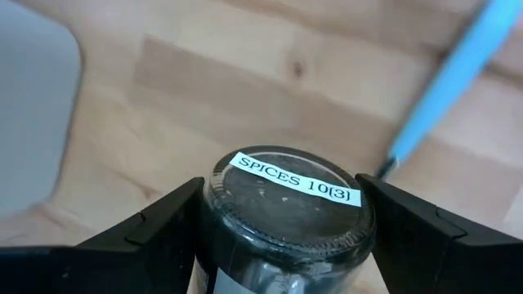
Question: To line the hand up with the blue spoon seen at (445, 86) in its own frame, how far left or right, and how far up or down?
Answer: right 3.1 inches, up 1.5 inches

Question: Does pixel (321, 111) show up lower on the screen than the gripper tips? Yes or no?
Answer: no

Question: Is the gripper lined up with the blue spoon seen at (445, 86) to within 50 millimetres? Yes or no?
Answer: no

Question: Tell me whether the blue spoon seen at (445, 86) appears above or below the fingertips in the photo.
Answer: above

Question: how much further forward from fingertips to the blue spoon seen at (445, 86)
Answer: 1.3 inches

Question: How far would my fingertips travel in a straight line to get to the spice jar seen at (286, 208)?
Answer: 1.2 inches

